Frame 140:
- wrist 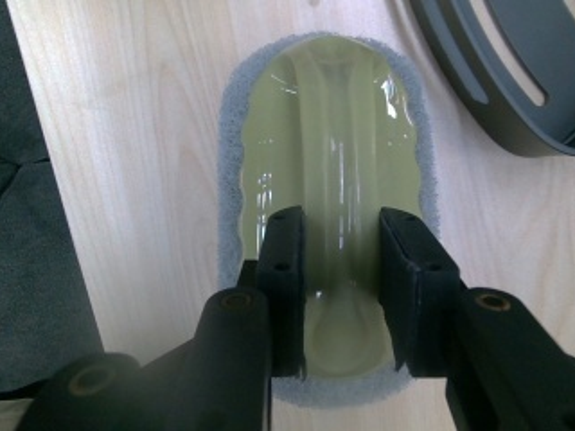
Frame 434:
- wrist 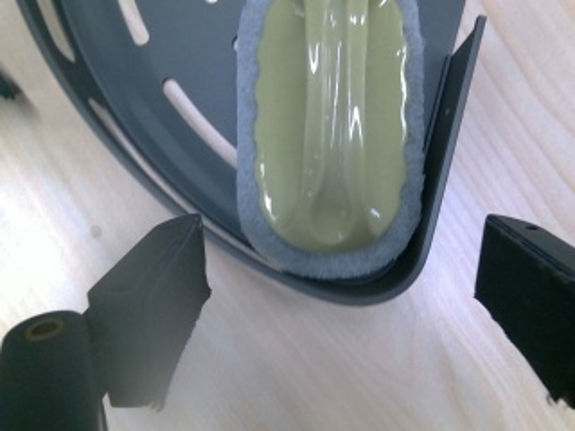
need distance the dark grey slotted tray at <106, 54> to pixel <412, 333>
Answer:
202 mm
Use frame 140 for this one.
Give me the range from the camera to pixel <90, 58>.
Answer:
204 mm
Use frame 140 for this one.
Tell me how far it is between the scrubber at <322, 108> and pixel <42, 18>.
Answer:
181 mm
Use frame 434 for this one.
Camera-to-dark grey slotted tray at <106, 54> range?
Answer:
194 mm
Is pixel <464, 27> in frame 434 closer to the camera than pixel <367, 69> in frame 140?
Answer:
Nope
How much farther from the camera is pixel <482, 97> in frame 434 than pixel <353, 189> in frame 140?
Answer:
88 mm
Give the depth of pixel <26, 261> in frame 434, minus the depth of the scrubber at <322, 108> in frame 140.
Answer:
99 mm
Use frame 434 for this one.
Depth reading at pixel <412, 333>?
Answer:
188 mm
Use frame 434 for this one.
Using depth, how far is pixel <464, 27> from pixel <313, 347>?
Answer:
173 mm
